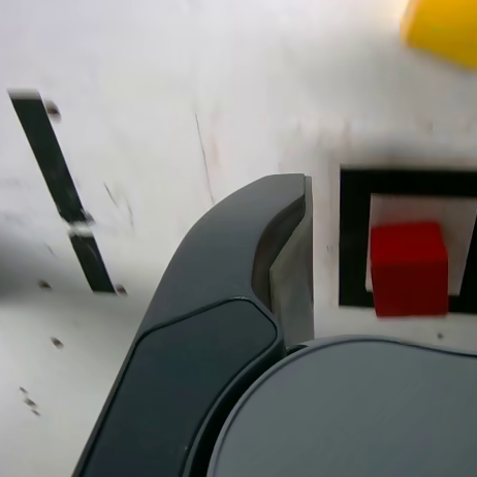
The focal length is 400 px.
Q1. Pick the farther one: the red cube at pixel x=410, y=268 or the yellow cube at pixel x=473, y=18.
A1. the red cube

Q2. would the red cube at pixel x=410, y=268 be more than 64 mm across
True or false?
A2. false

